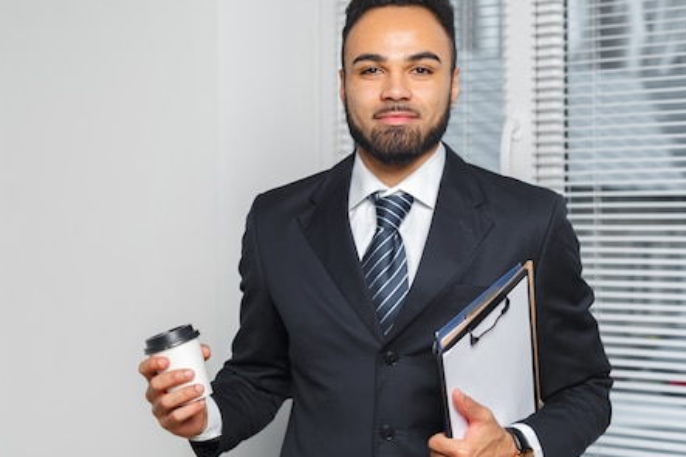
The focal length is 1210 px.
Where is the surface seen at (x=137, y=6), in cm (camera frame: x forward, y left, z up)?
(295, 51, 55)

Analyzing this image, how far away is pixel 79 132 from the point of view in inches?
121

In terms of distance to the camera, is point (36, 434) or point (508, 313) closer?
point (508, 313)

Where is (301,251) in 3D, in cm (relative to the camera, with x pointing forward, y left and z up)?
(214, 7, -4)

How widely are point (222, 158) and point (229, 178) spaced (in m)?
0.05

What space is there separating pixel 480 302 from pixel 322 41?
4.62 ft

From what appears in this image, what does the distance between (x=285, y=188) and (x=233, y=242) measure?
56 cm

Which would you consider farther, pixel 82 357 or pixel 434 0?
pixel 82 357

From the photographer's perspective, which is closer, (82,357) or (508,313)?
(508,313)

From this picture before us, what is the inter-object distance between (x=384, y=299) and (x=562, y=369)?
1.06ft

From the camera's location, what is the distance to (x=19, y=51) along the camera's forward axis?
322 centimetres

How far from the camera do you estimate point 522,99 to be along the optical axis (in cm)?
276

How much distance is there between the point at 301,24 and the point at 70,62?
0.61 m

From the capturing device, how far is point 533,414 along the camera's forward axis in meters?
1.97

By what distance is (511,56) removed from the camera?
2.78 m

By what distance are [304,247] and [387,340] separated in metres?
0.27

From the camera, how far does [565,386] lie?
2056 millimetres

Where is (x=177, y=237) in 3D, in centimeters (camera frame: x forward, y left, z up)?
(287, 39, -2)

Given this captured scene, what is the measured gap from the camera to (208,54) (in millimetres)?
2806

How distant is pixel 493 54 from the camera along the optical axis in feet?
9.41

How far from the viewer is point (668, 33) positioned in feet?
8.57
